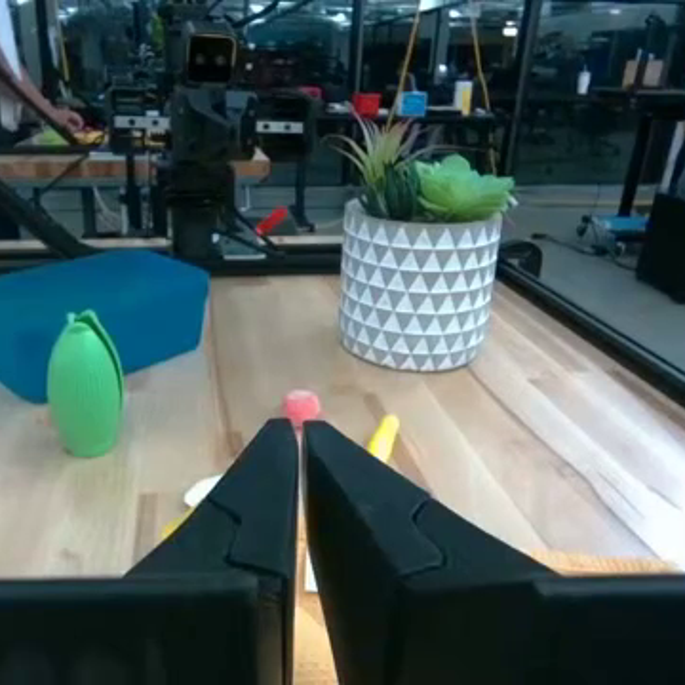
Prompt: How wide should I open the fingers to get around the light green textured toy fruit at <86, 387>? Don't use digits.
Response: forty-five millimetres

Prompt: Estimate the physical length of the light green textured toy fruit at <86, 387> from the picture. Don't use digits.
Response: ninety-one millimetres

